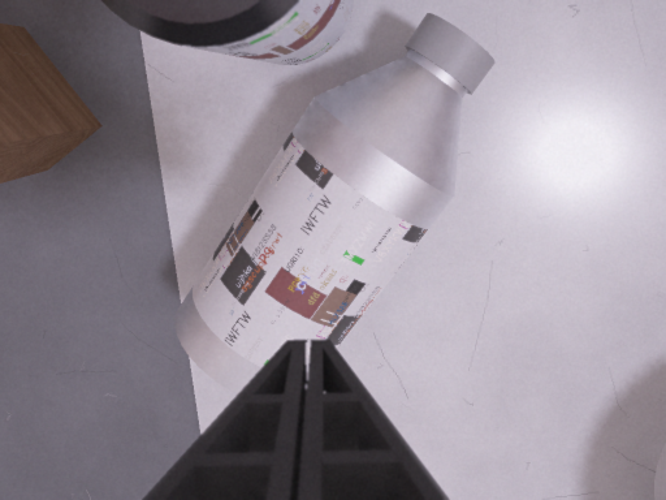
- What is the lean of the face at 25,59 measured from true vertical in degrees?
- approx. 0 deg
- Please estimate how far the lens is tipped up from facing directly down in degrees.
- approx. 17 deg
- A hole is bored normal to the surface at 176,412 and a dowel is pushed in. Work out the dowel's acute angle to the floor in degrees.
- approx. 90 deg
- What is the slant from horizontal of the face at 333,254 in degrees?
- approx. 8 deg
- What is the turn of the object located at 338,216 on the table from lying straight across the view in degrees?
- approx. 56 deg
